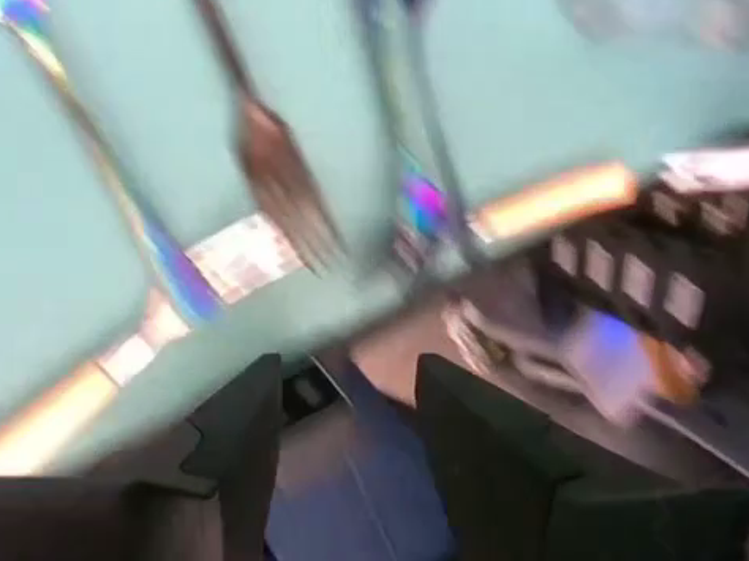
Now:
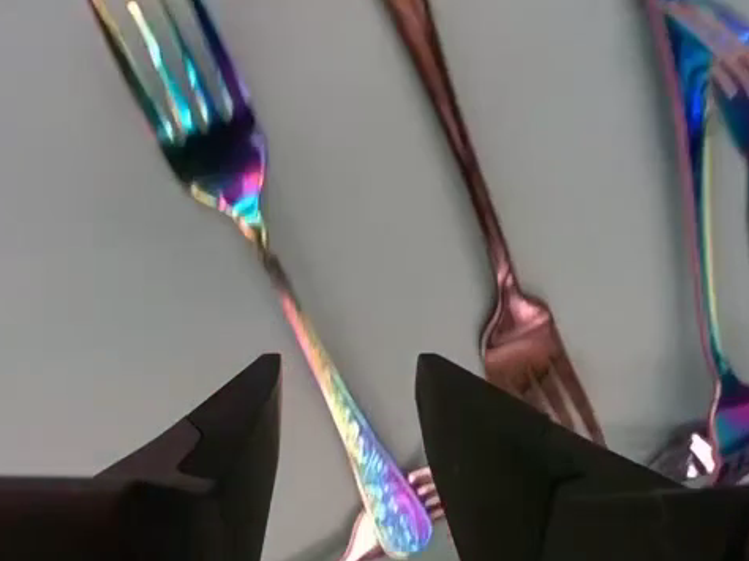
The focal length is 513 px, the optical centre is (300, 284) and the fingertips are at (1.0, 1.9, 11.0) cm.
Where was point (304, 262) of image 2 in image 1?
[98, 88]
